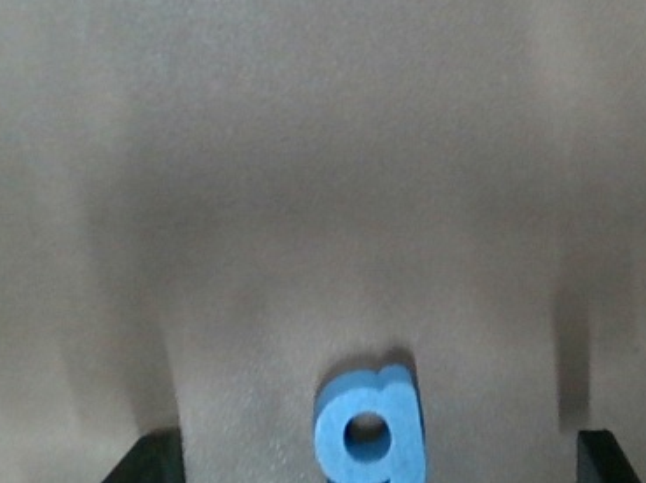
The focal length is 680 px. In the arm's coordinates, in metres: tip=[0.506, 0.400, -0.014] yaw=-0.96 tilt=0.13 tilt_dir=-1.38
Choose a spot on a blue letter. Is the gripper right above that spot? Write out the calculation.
Blue letter: at (375, 476)
Where the gripper would land: (379, 441)
Gap right in the image ≈ -0.002 m
Gap up in the image ≈ 0.001 m
Image right, in the arm's axes = (cos(yaw), sin(yaw)) = (cos(-0.96), sin(-0.96)) = (0.574, -0.819)
Image up, in the arm's axes = (-sin(yaw), cos(yaw)) = (0.819, 0.574)
Move = gap right × image right + gap up × image up = -0.002 × (0.574, -0.819) + 0.001 × (0.819, 0.574) = (0.000, 0.002) m
Goal = tip + move = (0.506, 0.400) + (0.000, 0.002) = (0.506, 0.402) m
Distance to move = √(0.000² + 0.002²) = 0.002 m
Lined up (within 0.02 m)? 0.002 < 0.02, so yes
